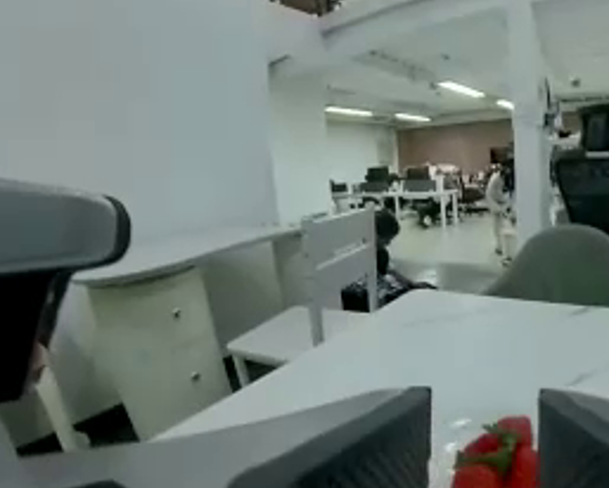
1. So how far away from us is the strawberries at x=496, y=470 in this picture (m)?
0.21
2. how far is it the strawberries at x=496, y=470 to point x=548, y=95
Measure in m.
3.11
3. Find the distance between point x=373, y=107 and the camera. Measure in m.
5.95
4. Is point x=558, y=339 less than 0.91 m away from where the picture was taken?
yep
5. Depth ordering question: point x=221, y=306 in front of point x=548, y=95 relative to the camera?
yep
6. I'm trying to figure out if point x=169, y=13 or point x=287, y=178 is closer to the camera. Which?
point x=169, y=13
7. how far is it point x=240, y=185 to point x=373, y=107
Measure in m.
4.65
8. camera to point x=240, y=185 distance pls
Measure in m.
2.01
